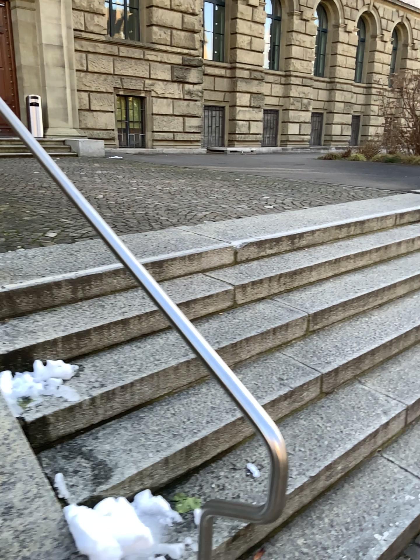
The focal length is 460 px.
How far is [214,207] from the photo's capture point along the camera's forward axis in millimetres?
4477

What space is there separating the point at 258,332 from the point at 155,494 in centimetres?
105

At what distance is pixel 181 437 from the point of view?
1.89 metres

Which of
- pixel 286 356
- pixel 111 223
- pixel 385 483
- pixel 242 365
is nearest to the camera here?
pixel 385 483

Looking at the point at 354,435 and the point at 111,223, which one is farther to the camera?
the point at 111,223

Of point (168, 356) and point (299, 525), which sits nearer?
point (299, 525)

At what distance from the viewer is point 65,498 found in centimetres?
155

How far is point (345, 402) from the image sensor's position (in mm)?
2422

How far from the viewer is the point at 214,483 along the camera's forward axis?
6.06 ft

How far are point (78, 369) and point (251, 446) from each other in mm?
843

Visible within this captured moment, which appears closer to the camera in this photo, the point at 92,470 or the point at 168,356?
the point at 92,470

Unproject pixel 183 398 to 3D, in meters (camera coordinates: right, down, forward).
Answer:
(-0.12, 0.58, 2.15)

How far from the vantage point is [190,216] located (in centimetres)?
405

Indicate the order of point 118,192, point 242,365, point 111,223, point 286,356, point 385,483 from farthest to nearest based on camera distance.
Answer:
point 118,192, point 111,223, point 286,356, point 242,365, point 385,483

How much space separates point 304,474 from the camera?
1903mm

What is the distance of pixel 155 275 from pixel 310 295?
107 centimetres

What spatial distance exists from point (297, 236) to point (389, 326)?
1064mm

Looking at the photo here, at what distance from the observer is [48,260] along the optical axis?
105 inches

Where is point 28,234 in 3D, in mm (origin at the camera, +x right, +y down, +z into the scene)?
(-1291, -284, 3301)

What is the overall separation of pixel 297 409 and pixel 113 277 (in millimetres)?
1213

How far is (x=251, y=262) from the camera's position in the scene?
3258mm

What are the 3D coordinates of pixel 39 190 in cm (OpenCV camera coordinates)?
(-181, -89, 492)

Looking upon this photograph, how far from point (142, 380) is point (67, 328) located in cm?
44
